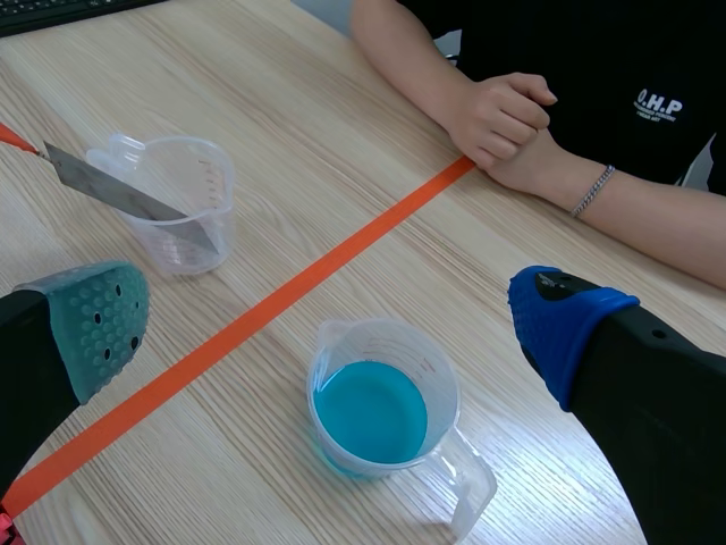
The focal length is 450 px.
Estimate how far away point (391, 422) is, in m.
0.321
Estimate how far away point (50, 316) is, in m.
0.082
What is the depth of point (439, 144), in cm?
54.0
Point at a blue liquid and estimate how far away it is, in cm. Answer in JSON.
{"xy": [371, 408], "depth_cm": 32.6}
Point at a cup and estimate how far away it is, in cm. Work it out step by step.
Position in the image: (185, 170)
Endpoints: (147, 142), (222, 261)
Size in pixels = sqrt((222 - 147)^2 + (261 - 142)^2) = 141 px
Real size: about 11.1 cm
Distance from the camera = focal length * real size / size in pixels = 450 * 11.1 / 141 = 35.4 cm
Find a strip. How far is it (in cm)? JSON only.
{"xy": [64, 462], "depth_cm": 29.2}
